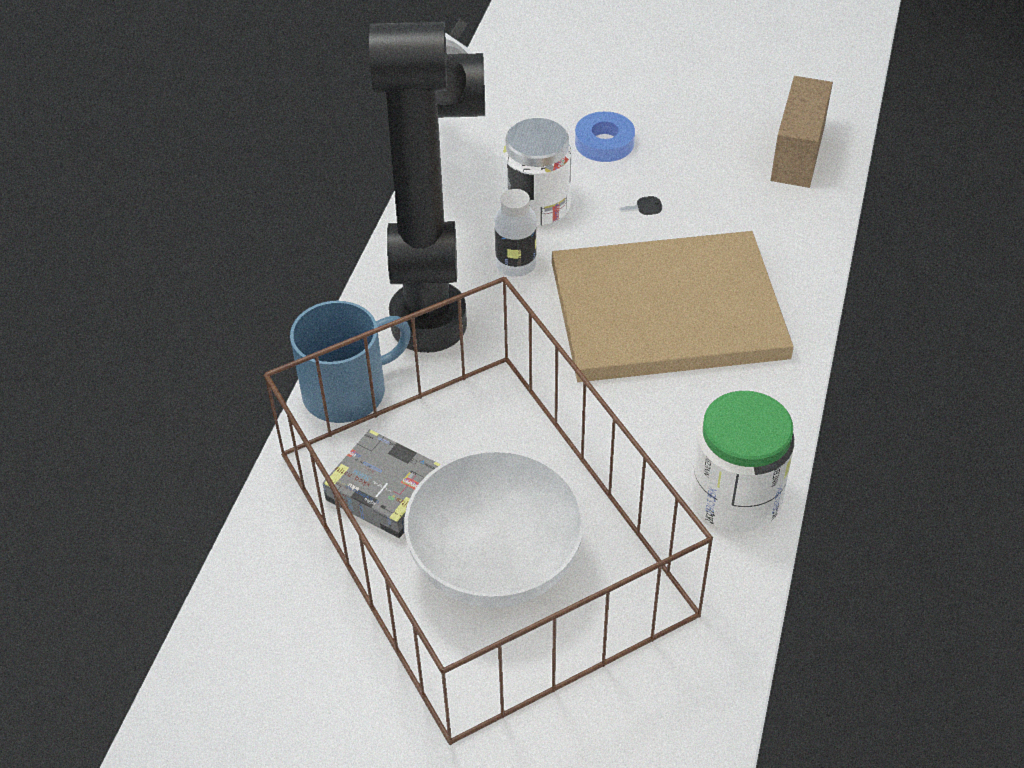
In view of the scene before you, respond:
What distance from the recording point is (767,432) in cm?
125.6

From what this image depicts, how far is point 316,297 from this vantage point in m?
2.388

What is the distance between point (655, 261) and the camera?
5.017 feet

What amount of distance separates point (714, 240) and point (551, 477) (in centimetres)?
39.2

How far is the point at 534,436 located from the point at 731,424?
0.723ft

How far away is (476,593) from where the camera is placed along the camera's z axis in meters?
1.207

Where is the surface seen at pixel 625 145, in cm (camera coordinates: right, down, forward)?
(13.2, -27.7, 166.1)

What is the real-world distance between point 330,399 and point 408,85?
314 mm

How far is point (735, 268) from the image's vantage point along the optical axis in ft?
4.987

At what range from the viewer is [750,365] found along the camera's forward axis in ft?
4.779

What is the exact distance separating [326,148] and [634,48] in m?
0.967

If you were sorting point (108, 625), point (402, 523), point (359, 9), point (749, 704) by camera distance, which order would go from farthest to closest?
point (359, 9) → point (108, 625) → point (402, 523) → point (749, 704)

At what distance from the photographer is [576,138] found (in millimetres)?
1675

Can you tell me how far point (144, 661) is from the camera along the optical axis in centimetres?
193.7

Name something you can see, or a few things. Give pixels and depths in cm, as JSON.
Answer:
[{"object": "jar", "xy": [742, 460], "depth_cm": 124.2}, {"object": "box", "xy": [801, 131], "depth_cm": 159.3}]

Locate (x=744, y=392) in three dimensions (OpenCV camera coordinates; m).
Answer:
(0.209, 0.008, 1.287)

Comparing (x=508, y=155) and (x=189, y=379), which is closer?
(x=508, y=155)

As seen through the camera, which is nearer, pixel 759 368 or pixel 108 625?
pixel 759 368
